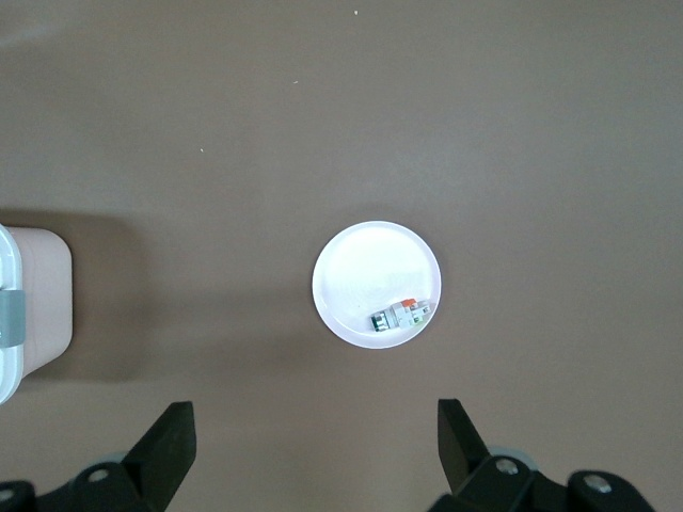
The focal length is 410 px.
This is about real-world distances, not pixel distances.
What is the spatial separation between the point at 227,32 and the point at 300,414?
1.873 ft

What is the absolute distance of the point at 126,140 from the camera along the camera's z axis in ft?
1.97

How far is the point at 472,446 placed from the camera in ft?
0.38

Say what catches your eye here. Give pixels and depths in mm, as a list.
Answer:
- pale pink plate (368, 266): 602 mm

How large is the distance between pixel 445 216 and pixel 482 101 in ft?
0.56

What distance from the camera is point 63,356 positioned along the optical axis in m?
0.63

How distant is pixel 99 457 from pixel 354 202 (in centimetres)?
56.0

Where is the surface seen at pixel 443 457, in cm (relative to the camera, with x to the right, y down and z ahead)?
(3.4, 6.9, 14.1)

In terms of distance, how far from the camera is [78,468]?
25.23 inches

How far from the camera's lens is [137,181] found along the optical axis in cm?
60.4

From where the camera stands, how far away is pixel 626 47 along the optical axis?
1.889 feet

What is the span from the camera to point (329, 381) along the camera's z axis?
2.042 ft

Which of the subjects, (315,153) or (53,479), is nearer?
(315,153)

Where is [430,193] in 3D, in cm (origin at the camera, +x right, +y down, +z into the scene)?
(12.5, -9.3, 59.8)

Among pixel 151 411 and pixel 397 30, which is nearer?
pixel 397 30

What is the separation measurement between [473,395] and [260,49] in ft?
1.95

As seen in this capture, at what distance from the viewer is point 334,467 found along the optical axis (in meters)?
0.63

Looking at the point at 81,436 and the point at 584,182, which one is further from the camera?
the point at 81,436
